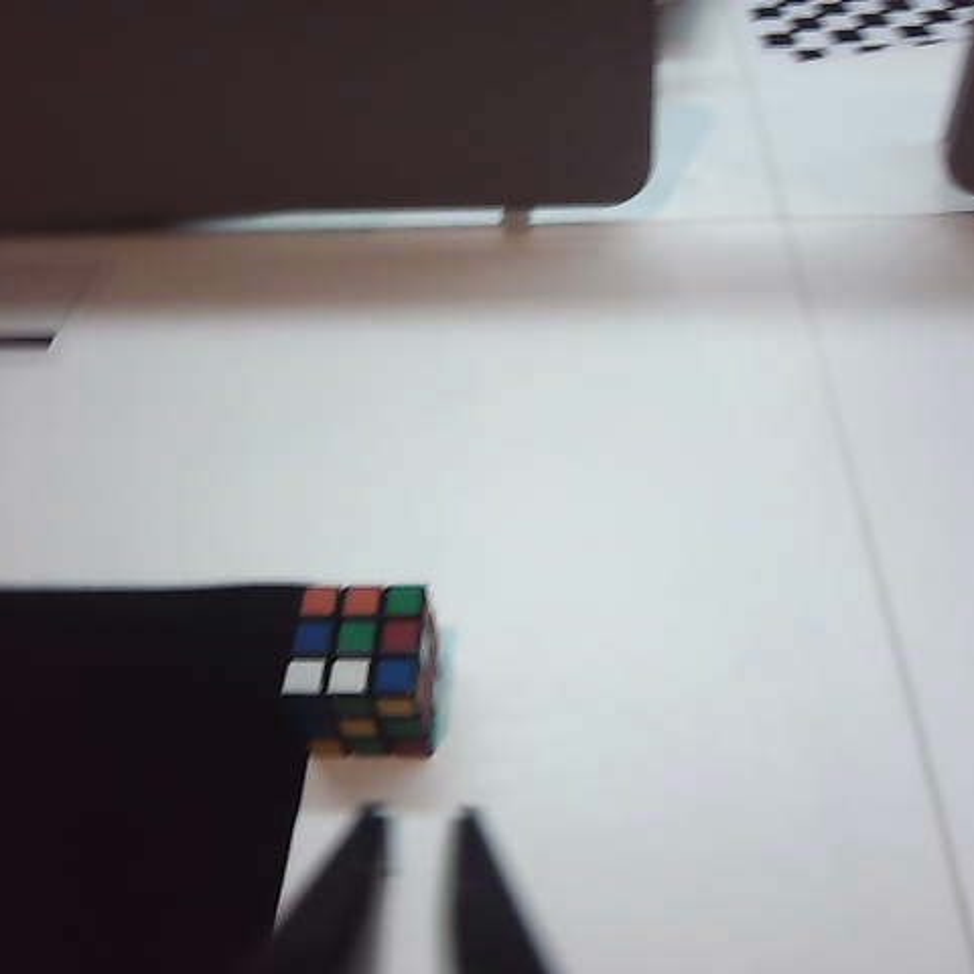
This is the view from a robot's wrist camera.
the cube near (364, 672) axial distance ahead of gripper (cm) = 23
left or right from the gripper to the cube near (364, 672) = left
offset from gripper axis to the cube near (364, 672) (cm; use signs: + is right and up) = (-6, -19)
